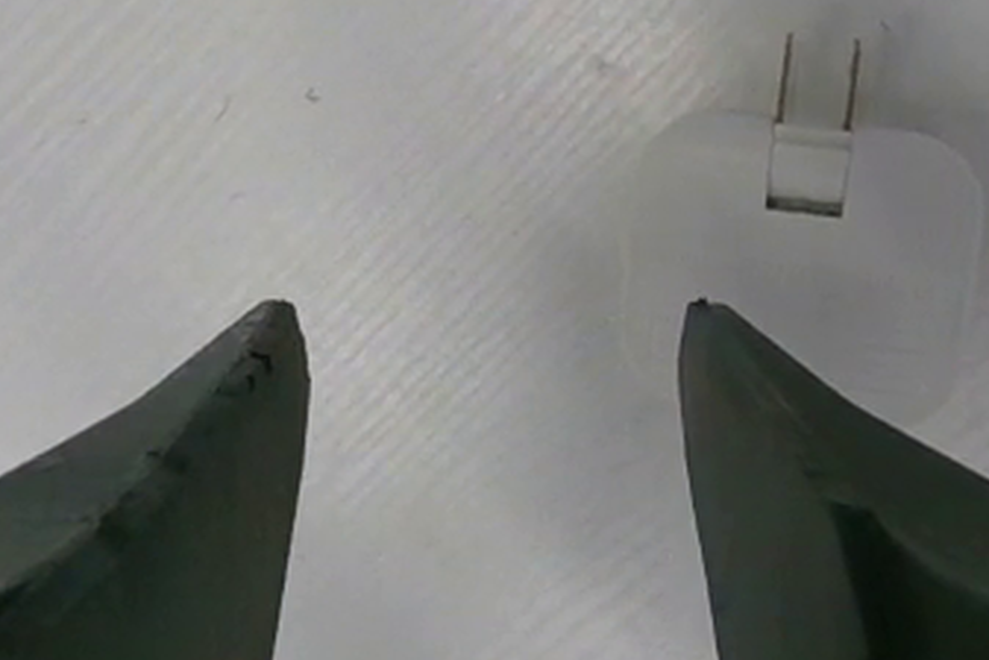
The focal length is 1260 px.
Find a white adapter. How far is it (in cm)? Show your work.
Pixel: (802, 227)
Endpoints: (634, 205), (978, 248)
Size in pixels = √((978 − 634)² + (248 − 205)²) = 347 px
Real size ≈ 6.4 cm
Depth = focal length × real size / size in pixels = 1260 × 6.4 / 347 = 23.2 cm
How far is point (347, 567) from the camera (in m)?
0.274
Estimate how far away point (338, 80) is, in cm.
26.8
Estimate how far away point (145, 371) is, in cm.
28.1
